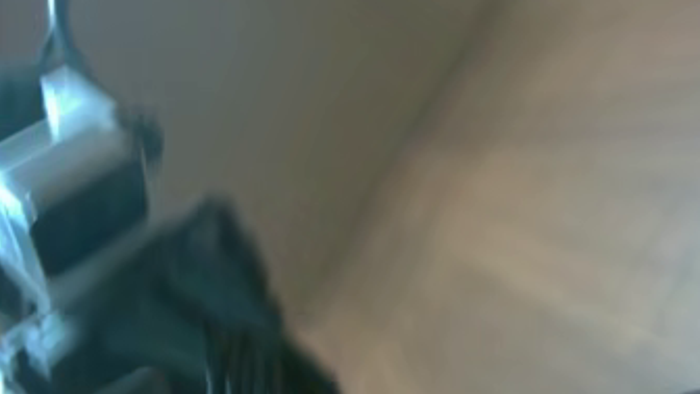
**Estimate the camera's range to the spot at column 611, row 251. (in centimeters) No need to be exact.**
The camera is 44 centimeters from the spot at column 611, row 251.

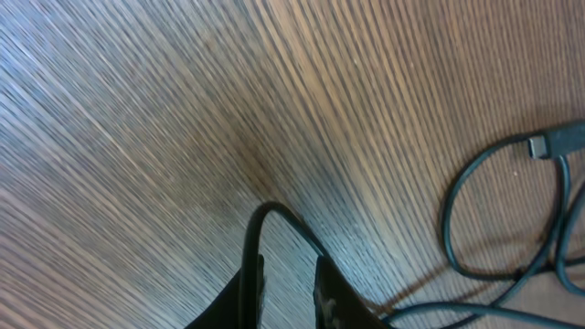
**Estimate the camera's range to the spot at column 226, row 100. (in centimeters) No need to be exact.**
The camera is 9 centimeters from the spot at column 226, row 100.

